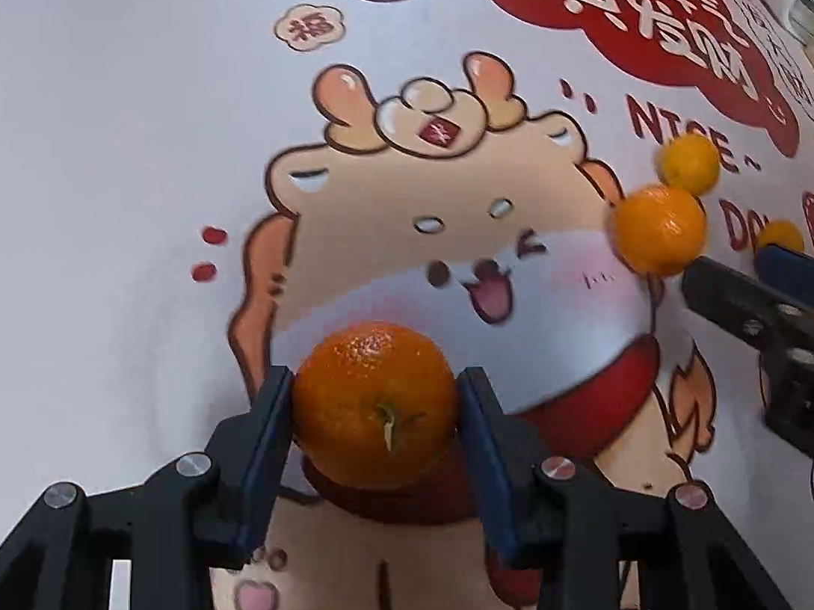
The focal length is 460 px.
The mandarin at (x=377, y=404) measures 0.038 m across.
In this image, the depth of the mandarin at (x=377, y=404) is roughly 0.098 m.
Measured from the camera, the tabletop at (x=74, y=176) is 0.161 m away.
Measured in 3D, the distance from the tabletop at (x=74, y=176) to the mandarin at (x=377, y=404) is 0.156 m.
